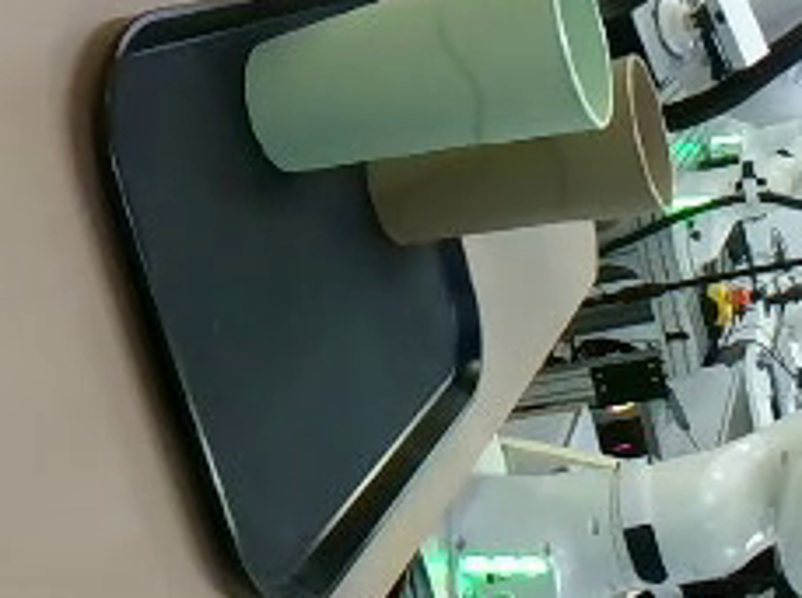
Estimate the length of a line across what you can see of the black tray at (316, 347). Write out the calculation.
True size ≈ 26.5 cm
Opposite edges: (212, 3), (380, 522)
Size in the image = sqrt((380 - 212)^2 + (522 - 3)^2) = 546 px
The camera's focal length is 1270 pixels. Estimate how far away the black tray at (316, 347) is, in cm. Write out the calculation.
Depth = focal length * true size / size in the image = 1270 * 26.5 / 546 = 61.6 cm
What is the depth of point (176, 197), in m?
0.521
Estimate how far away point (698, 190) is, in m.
2.511
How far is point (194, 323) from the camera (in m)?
0.513
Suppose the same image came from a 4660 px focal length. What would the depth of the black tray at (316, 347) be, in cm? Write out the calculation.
Depth = focal length * true size / size in the image = 4660 * 26.5 / 546 = 226.2 cm
